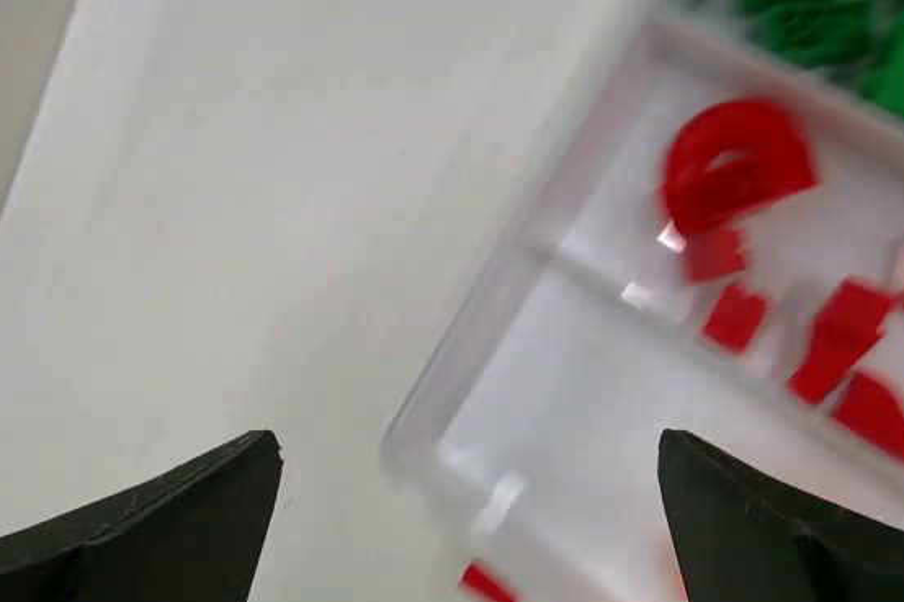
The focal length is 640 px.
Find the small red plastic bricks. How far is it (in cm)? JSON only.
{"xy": [844, 341], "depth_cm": 19.8}
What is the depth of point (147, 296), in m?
0.35
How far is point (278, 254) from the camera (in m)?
0.31
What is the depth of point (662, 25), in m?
0.21
